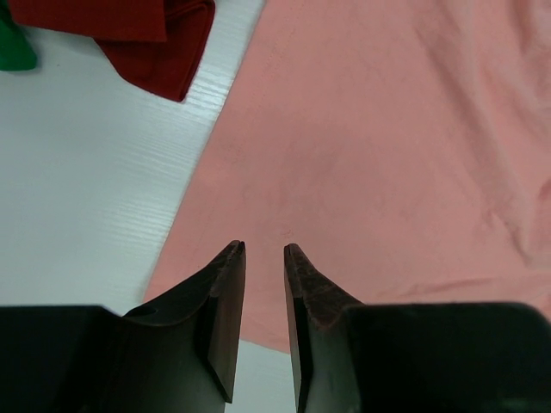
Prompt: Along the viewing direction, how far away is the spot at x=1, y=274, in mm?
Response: 252 mm.

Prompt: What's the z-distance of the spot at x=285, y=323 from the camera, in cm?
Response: 27.8 cm.

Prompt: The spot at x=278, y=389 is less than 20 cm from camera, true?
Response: No.

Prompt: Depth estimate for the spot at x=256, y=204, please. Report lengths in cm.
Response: 25.4 cm.

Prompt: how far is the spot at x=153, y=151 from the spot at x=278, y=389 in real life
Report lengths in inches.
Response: 8.8 in.

